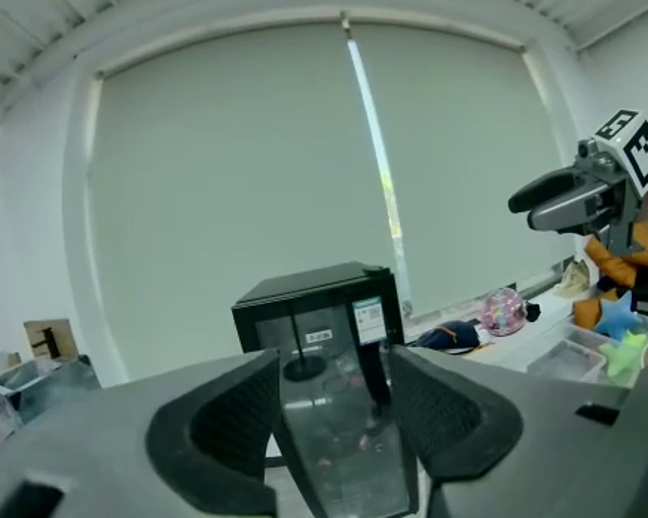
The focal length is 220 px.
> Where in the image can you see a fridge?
(329, 306)
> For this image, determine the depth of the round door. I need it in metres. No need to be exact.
Not in frame
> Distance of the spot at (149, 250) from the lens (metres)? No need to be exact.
1.05
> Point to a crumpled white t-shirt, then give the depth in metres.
Crumpled white t-shirt not found
